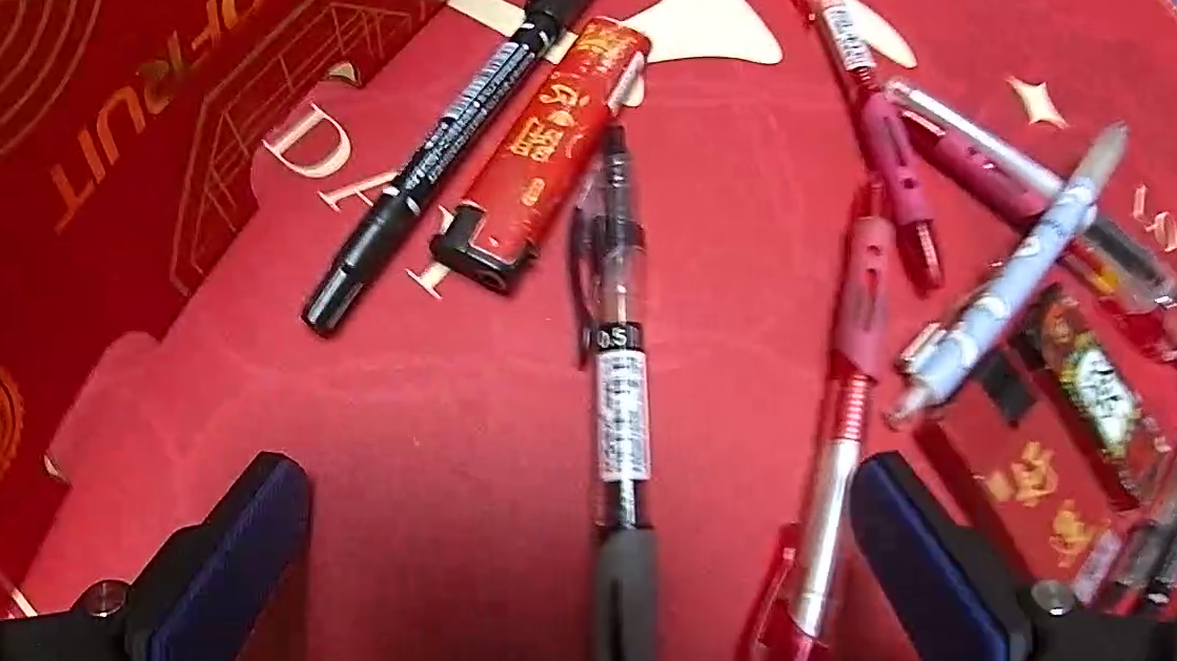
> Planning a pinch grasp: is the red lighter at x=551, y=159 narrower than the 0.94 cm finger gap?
Nope
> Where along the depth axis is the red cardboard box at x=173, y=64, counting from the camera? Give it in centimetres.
Approx. 8.7 cm
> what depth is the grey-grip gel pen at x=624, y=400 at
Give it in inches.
Approx. 4.5 in
